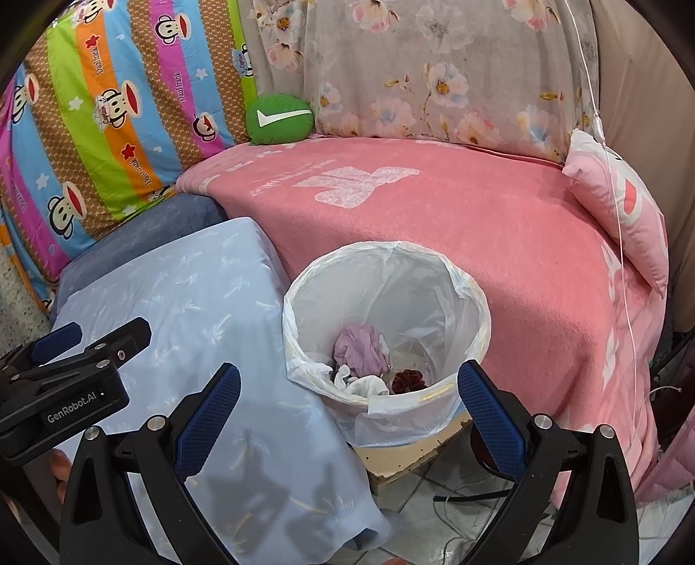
Prompt: How far away does the surface at x=411, y=135 sit from the point where this was shot (inches)? Answer in a sentence.
Response: Measured from the camera, the surface at x=411, y=135 is 36.3 inches away.

Prompt: How much further from the lens than the surface at x=259, y=407 is the surface at x=127, y=309 (inches)? Answer in a sentence.
Response: From the viewpoint, the surface at x=127, y=309 is farther than the surface at x=259, y=407 by approximately 5.5 inches.

Prompt: Give an estimate of the distance between the surface at x=391, y=191 and the surface at x=557, y=211. Report lengths in inches. Answer in a sentence.
Response: The vector from the surface at x=391, y=191 to the surface at x=557, y=211 has a length of 14.1 inches.

Prompt: Please determine how far apart the surface at x=205, y=467 and the surface at x=127, y=309 are. Report lengths in inches. Answer in a sentence.
Response: The vector from the surface at x=205, y=467 to the surface at x=127, y=309 has a length of 14.6 inches.

Prompt: Distance of the surface at x=391, y=191 from the lens (inches)? Answer in a sentence.
Response: From the lens, the surface at x=391, y=191 is about 20.6 inches away.

Prompt: What's the range from the camera to the surface at x=205, y=467 (inches)? Answer in a sentence.
Response: The depth of the surface at x=205, y=467 is 7.6 inches.

Prompt: Given 8.1 inches, is the surface at x=557, y=211 nearer the camera than that? Answer yes or no.
Response: No

